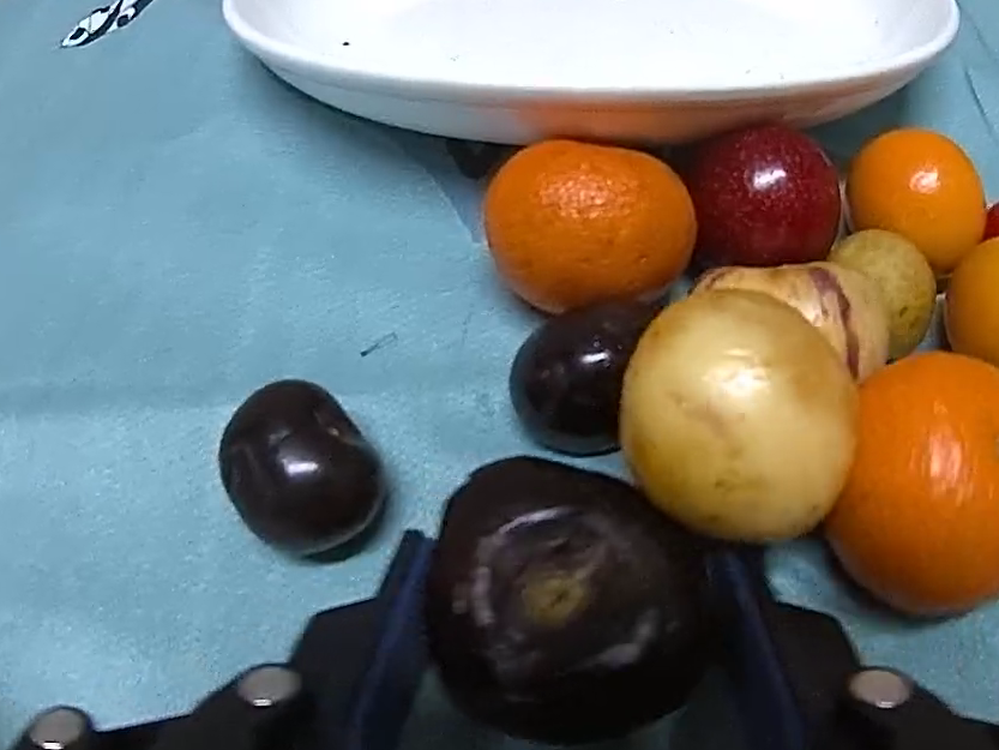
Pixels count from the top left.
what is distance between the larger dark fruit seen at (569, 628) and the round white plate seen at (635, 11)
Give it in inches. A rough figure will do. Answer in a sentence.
The real-world distance between the larger dark fruit seen at (569, 628) and the round white plate seen at (635, 11) is approximately 9in.

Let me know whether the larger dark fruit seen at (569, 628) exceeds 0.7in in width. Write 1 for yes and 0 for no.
1

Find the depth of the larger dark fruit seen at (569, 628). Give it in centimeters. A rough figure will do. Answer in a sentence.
The camera sees the larger dark fruit seen at (569, 628) at a depth of 10cm.

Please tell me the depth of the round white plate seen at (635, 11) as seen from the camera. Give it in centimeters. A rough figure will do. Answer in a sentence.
The distance from the camera to the round white plate seen at (635, 11) is 26cm.

